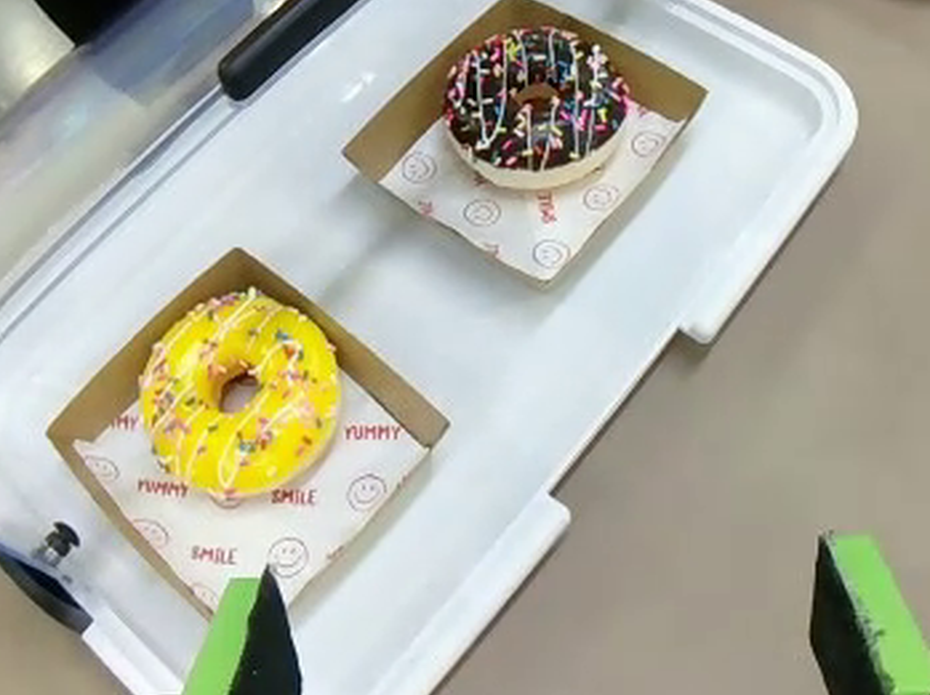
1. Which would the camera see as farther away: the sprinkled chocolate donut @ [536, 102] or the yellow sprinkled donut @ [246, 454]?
the sprinkled chocolate donut
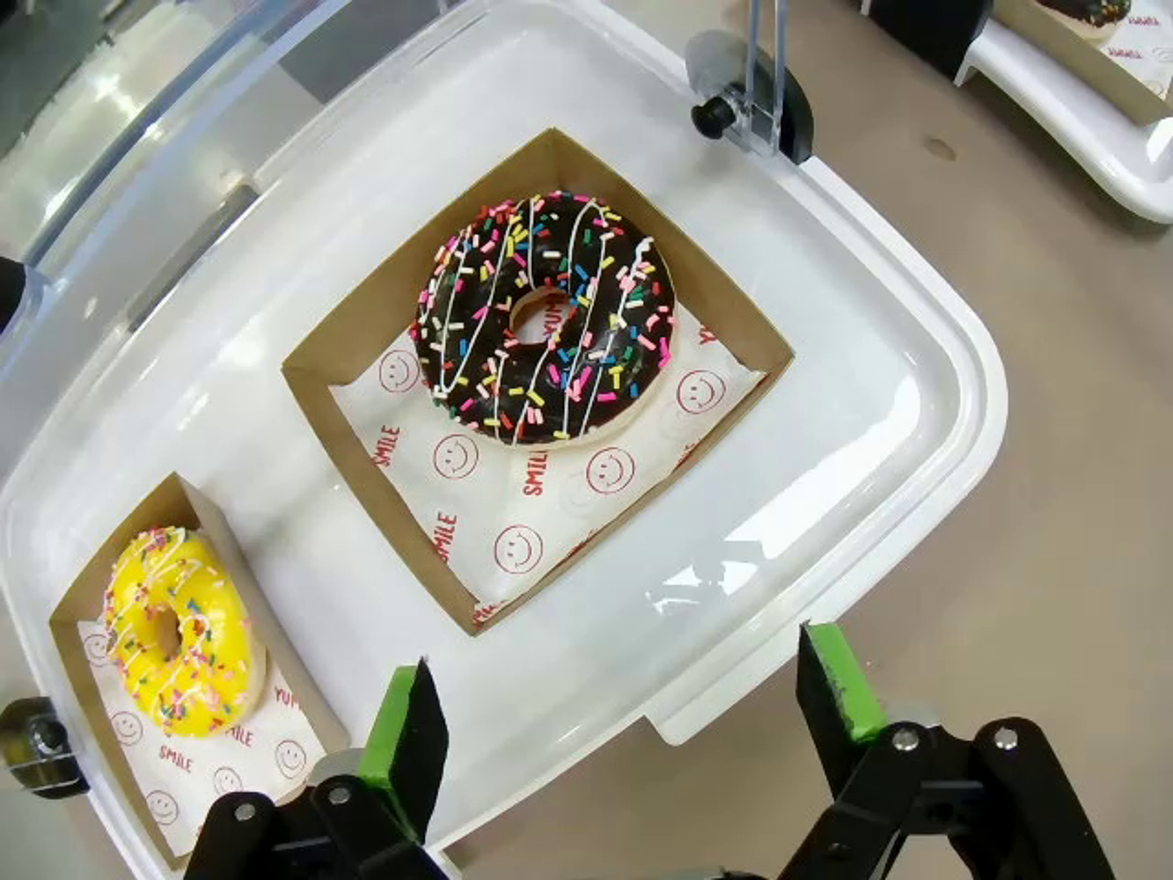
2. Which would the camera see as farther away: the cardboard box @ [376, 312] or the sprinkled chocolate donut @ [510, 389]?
the cardboard box
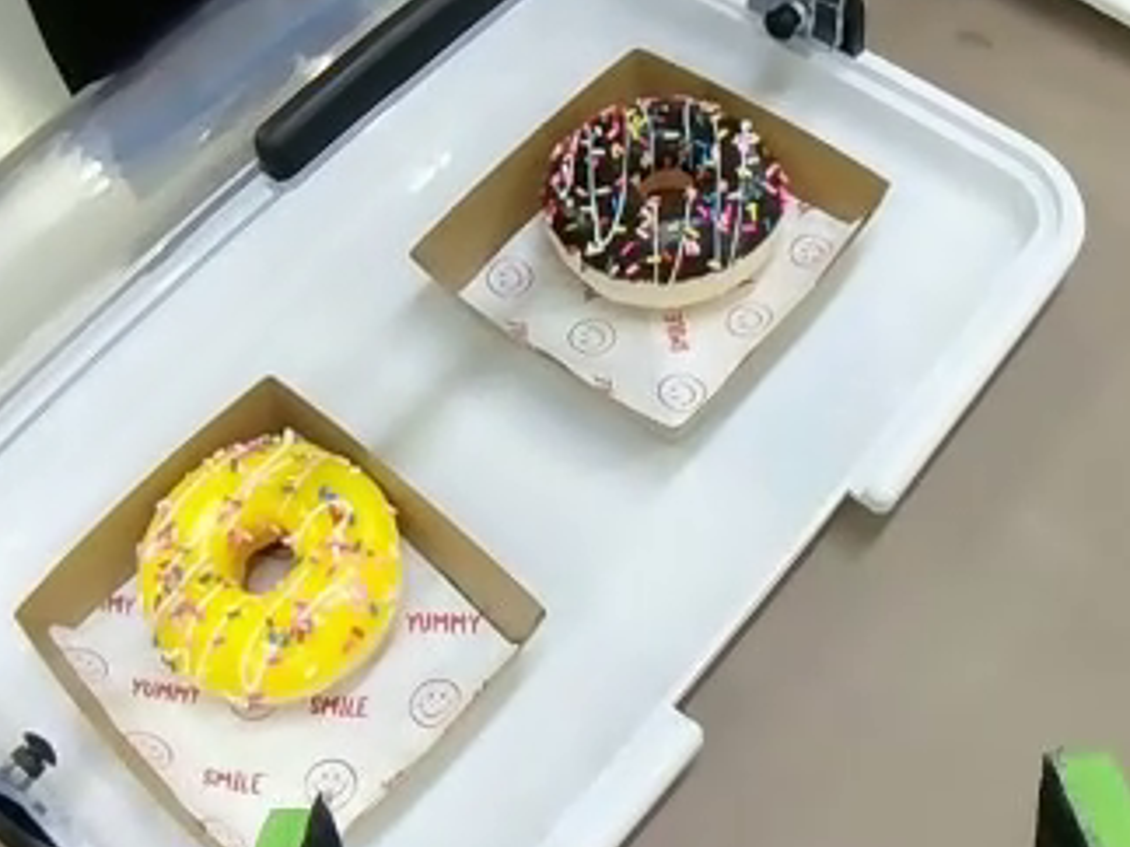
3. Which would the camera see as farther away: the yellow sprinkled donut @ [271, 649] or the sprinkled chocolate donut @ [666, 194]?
the sprinkled chocolate donut
